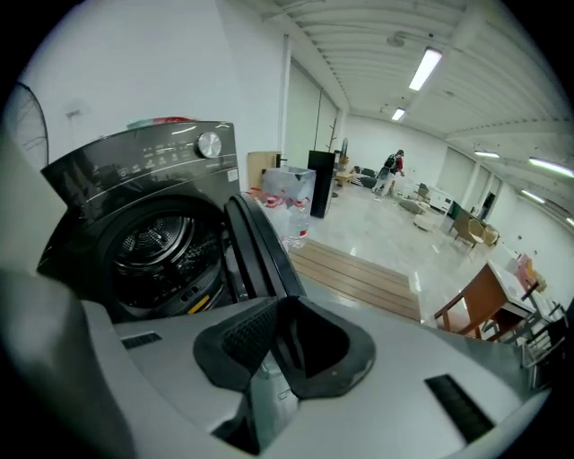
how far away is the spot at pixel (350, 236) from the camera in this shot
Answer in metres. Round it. about 1.79 m
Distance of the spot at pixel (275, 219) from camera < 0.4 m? no
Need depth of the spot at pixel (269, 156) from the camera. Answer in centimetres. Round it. about 148 cm
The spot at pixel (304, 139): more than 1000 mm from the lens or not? yes
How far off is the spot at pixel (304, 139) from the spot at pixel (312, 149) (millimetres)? about 526 mm
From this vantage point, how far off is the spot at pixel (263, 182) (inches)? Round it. about 60 in
